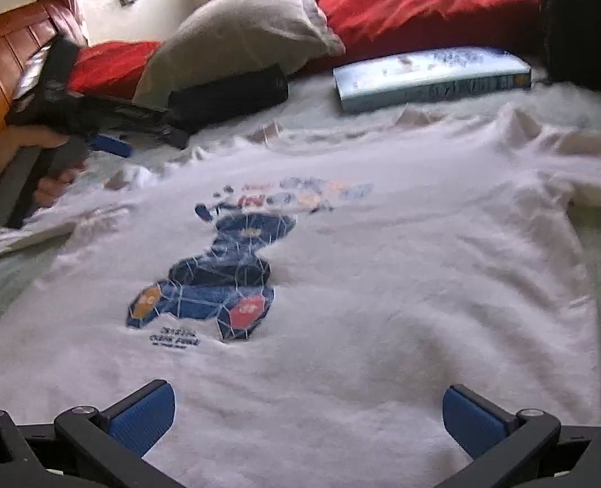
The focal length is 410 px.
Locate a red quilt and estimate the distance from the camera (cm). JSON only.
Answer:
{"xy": [426, 10], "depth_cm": 67.9}

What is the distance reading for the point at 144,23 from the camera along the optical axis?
2.027 m

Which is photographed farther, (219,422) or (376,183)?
(376,183)

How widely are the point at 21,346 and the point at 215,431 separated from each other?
7.72 inches

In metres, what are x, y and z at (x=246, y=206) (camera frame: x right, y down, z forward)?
(-0.043, -0.030, 0.332)

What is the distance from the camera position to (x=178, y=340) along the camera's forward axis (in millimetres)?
224

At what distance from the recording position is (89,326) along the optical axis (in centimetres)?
25.7

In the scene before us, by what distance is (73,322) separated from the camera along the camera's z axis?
0.869 ft

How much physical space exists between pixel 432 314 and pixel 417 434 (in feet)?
0.209

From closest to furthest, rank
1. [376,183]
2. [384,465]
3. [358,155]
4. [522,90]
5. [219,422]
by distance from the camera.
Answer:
1. [384,465]
2. [219,422]
3. [376,183]
4. [358,155]
5. [522,90]

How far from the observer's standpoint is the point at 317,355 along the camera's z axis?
0.627 feet

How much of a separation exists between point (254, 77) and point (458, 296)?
0.568 meters

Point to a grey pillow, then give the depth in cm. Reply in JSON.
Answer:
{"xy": [245, 27], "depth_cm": 68.1}

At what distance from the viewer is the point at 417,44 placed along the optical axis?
2.222 ft

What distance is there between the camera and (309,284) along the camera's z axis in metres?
0.235

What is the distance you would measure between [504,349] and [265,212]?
0.670ft

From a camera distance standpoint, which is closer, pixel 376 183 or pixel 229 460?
pixel 229 460

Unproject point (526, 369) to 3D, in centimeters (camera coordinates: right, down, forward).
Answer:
(9.6, 5.1, 15.2)

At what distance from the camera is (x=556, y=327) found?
6.38 inches
